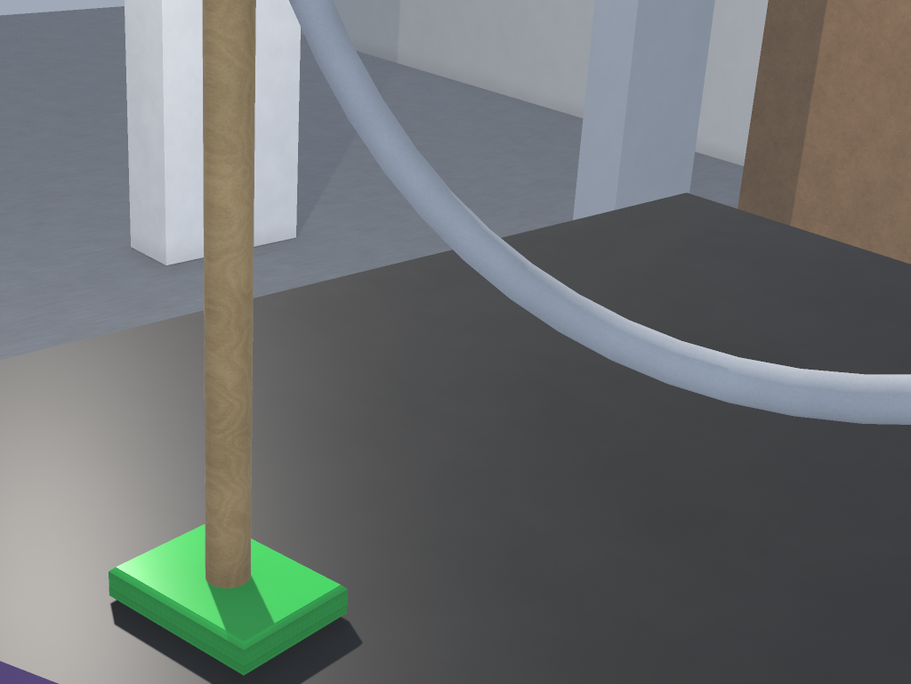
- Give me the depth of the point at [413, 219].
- 3.21 m
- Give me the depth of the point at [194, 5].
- 2.67 m
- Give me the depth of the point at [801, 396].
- 0.36 m
